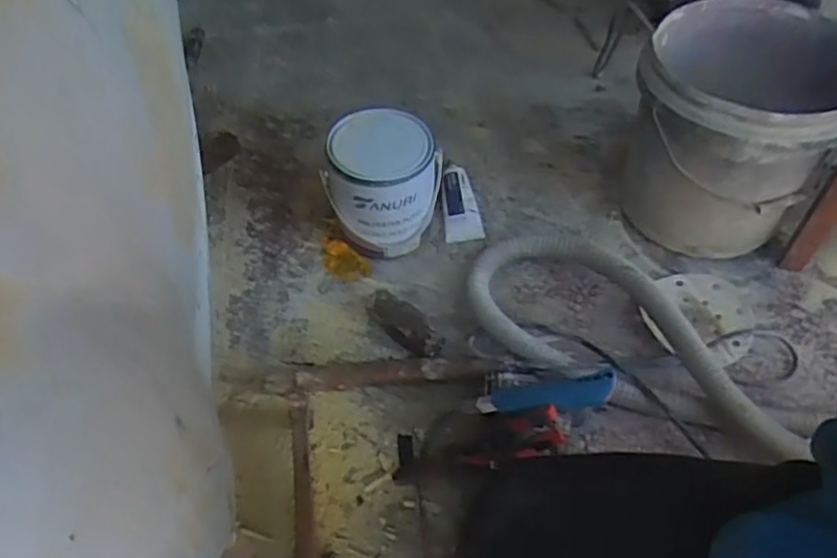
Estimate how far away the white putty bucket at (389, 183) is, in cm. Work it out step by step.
Edges: (382, 107), (382, 257)
Actual size ~ 21.6 cm
Apparent size = 257 - 107 = 150 px
Focal length ~ 670 px
Distance from the camera = focal length * actual size / apparent size = 670 * 21.6 / 150 = 96.5 cm
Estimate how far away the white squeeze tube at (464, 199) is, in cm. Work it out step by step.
Edges: (454, 164), (465, 242)
Actual size ~ 12.1 cm
Apparent size = sqrt((465 - 454)**2 + (242 - 164)**2) = 79 px
Distance from the camera = focal length * actual size / apparent size = 670 * 12.1 / 79 = 102.6 cm
